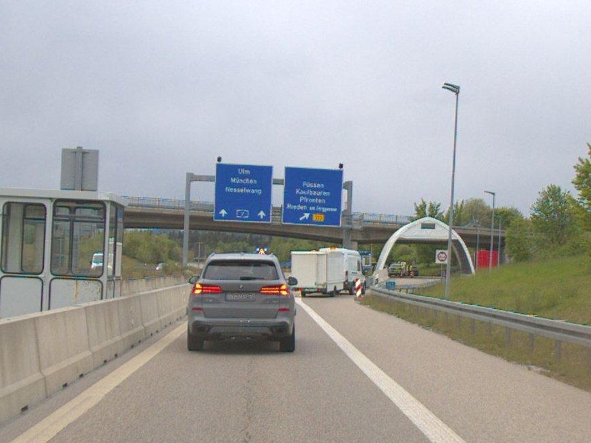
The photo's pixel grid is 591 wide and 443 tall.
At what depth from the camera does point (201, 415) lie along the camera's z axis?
11.2 m

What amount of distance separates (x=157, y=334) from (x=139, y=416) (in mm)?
13544

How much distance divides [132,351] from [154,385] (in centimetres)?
537

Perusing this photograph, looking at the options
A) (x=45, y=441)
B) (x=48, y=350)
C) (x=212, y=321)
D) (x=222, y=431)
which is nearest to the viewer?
(x=45, y=441)

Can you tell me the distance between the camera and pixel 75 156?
42472mm

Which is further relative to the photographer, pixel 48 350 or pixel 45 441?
pixel 48 350

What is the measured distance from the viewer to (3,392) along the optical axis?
34.5 feet

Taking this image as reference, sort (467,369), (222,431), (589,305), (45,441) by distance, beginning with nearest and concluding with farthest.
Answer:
(45,441)
(222,431)
(467,369)
(589,305)

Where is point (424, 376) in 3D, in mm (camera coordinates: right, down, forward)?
(1854, 2139, 15647)

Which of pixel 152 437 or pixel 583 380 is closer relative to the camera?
pixel 152 437

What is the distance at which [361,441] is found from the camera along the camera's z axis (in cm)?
967

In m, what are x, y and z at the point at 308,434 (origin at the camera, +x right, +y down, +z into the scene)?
(0.12, 1.87, 9.99)

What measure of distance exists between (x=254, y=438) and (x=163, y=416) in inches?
66.7

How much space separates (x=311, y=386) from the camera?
14.2 meters

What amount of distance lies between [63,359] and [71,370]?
249 millimetres

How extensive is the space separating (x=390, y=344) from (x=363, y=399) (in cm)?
954

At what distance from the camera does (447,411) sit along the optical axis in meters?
11.8

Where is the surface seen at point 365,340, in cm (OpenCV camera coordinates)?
(153, 247, 2364)

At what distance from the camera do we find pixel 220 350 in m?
19.8

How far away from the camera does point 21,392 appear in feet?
36.5

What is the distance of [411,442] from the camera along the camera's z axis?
9.67 m

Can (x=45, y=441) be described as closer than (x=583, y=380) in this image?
Yes

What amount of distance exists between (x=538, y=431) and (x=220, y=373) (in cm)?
641
